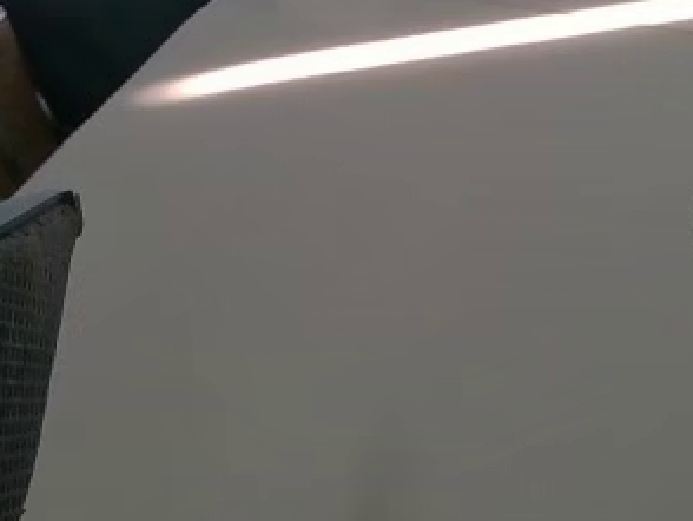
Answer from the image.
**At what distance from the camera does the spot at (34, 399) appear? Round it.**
0.09 m

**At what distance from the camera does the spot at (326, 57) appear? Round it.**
0.33 m

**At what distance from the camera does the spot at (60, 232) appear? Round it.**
0.10 m

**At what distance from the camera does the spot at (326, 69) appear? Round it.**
0.33 m

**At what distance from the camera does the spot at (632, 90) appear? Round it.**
0.30 m

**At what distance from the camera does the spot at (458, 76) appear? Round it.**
0.32 m

